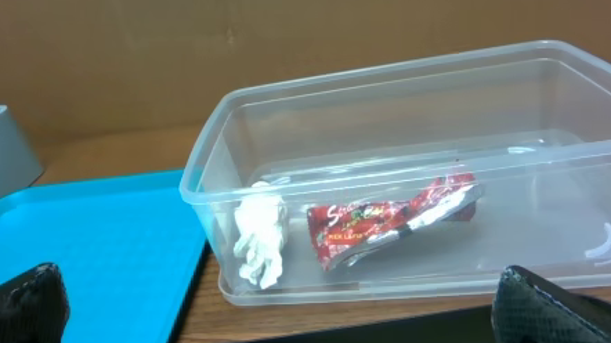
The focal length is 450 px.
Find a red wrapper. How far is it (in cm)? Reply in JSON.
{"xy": [354, 228], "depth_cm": 29.7}
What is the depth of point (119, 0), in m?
0.599
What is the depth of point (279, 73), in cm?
61.8
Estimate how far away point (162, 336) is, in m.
0.316
